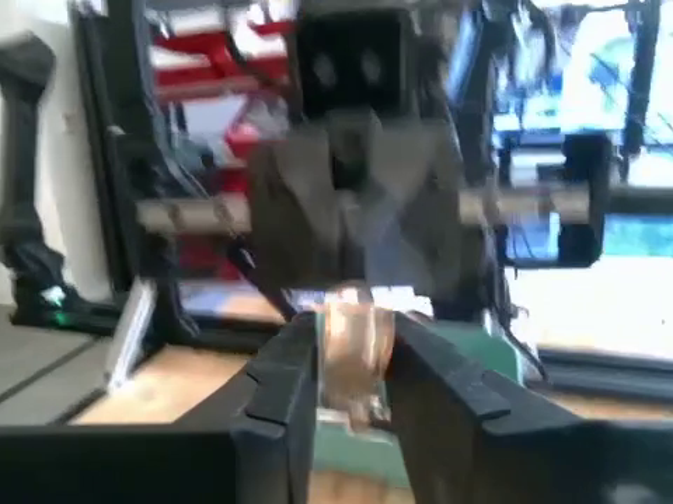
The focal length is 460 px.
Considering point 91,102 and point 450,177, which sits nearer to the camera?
point 450,177

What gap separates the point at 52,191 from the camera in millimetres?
2482

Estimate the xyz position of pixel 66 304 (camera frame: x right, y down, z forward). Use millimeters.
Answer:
(-411, 80, 666)

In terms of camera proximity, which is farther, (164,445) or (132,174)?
(132,174)

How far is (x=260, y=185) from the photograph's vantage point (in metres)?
0.157

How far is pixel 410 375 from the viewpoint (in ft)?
0.274

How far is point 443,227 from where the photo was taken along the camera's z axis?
157 millimetres

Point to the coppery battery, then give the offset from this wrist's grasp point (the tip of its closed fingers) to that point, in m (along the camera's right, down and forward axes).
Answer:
(354, 347), offset (-0.001, 0.001, -0.016)

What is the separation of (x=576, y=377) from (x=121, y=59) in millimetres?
586

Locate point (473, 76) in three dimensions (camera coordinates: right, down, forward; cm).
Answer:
(13.1, -17.0, 44.5)

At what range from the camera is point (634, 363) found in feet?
1.614

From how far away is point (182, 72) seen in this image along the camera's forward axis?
2179mm

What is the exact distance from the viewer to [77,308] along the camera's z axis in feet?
2.158

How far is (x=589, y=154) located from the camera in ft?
0.572

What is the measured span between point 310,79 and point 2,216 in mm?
637

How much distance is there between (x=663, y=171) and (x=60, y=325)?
1.117m

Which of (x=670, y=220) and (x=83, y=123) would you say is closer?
(x=670, y=220)

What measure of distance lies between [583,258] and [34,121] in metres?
0.724
